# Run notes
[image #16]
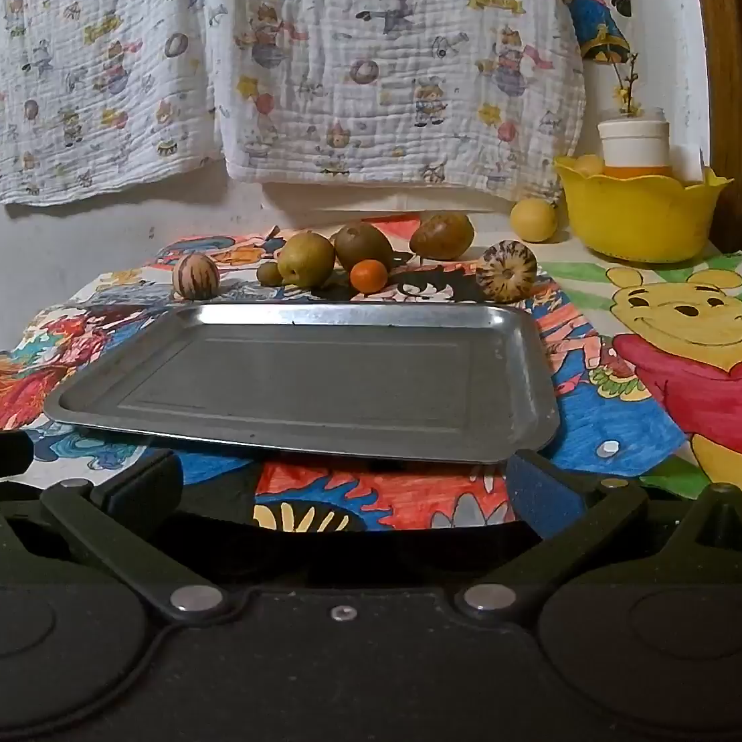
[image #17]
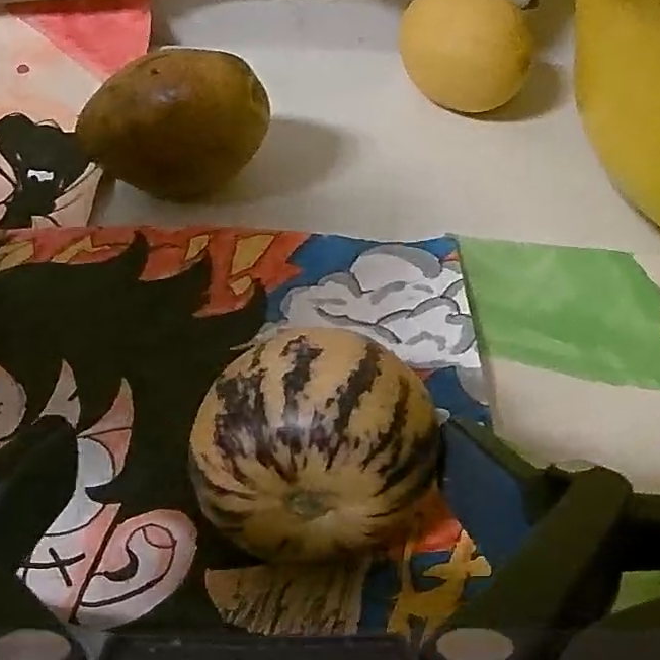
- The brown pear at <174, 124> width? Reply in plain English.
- Approximately 54 mm.
